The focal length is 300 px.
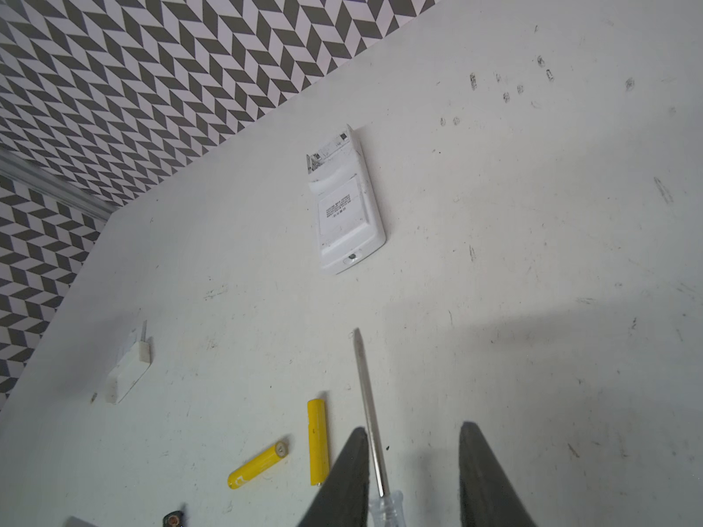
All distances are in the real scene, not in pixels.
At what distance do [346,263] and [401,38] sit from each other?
0.28 meters

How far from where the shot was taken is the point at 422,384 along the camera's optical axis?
15.2 cm

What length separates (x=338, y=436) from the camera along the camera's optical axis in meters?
0.17

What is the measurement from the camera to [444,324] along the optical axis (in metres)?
0.16

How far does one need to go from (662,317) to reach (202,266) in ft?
1.33

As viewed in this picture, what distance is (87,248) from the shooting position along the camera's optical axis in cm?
78.0

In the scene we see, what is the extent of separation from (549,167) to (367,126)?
0.19m

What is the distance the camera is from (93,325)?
503 millimetres

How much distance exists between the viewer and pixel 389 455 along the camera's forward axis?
14.7 centimetres

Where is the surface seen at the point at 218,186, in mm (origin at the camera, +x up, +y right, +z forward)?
(104, -187, 471)

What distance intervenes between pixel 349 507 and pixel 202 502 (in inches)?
8.17

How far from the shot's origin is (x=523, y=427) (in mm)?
115

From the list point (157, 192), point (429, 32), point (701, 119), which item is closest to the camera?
point (701, 119)

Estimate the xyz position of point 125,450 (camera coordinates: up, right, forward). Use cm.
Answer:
(-16.1, -20.3, 30.3)

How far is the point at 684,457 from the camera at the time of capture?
82mm

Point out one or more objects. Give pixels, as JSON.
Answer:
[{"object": "screwdriver", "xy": [385, 511]}]

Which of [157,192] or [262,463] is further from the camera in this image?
[157,192]

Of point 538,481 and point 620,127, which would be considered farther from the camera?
point 620,127
